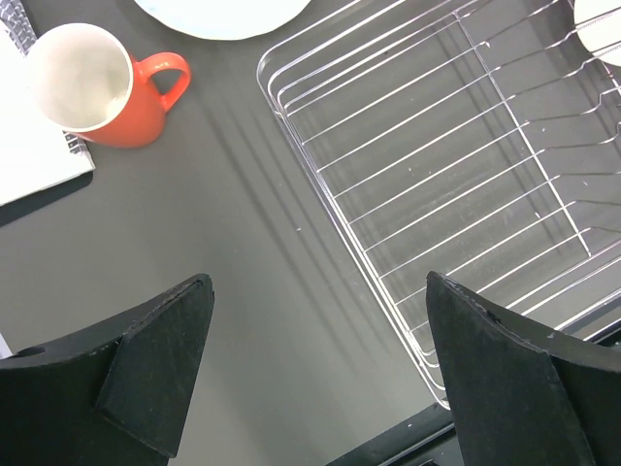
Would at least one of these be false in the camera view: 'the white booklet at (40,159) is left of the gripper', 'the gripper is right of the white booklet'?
no

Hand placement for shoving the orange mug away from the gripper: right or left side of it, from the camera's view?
right

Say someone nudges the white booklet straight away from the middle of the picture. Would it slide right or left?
left

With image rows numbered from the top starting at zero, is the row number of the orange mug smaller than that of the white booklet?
yes

